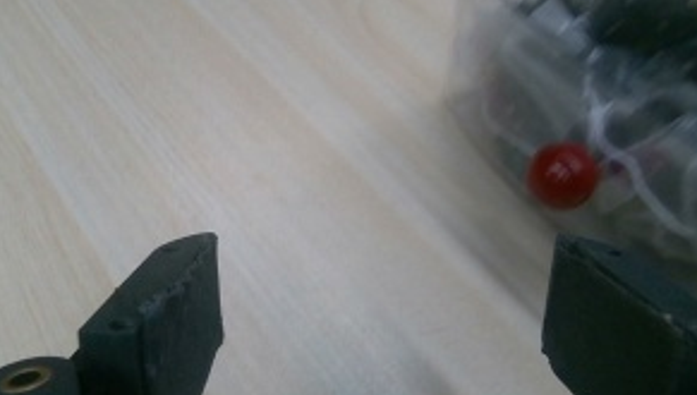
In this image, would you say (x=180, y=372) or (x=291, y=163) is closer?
(x=180, y=372)

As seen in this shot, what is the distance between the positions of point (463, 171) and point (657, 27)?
2.68 inches

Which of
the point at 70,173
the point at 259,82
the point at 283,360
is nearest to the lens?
the point at 283,360

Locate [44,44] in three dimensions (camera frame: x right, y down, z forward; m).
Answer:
(-0.113, -0.057, 0.194)

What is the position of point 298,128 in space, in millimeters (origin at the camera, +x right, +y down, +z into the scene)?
(-17, -24, 179)

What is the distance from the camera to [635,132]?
5.18 inches

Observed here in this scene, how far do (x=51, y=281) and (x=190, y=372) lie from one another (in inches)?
3.21

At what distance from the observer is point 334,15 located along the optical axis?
218 millimetres

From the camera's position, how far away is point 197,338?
83 mm

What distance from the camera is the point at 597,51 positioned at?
6.08 inches

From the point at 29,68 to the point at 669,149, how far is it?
20.1 centimetres

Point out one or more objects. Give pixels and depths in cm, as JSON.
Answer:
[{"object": "bin", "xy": [667, 96], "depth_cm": 13.9}]

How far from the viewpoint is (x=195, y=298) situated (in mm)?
82

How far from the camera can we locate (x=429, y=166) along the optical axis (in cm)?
17.4

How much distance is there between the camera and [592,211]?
0.471ft

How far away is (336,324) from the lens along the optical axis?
13.8cm

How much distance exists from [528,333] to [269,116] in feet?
0.356

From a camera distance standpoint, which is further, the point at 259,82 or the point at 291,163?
the point at 259,82
